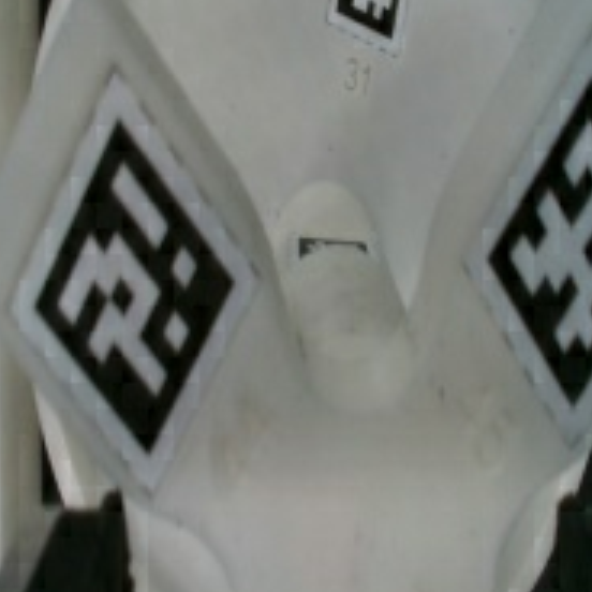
How far is the spot at pixel (62, 120) from the spot at pixel (529, 20)?
a: 0.155 m
b: 0.098 m
c: 0.062 m

a

Which is closer to the camera if you compare the spot at pixel (88, 104) and the spot at pixel (529, 20)?
a: the spot at pixel (529, 20)
b: the spot at pixel (88, 104)

b

If I'm looking through this camera, how far away is the spot at pixel (336, 368)?
a: 0.024 m
b: 0.044 m
c: 0.081 m

c

How far is the spot at pixel (529, 1) to the spot at pixel (88, 104)?
a: 0.101 m
b: 0.152 m

b

How far is the spot at pixel (65, 558) from where the picture was taken?
a: 0.007 m
b: 0.071 m
c: 0.032 m
d: 0.015 m

b

Find the distance between the spot at pixel (529, 1) and the camera.
a: 0.168 m
b: 1.690 m
c: 0.363 m
d: 0.783 m

a

Calculate the distance from the spot at pixel (336, 368) to the spot at pixel (458, 522).
a: 0.023 m
b: 0.011 m

a

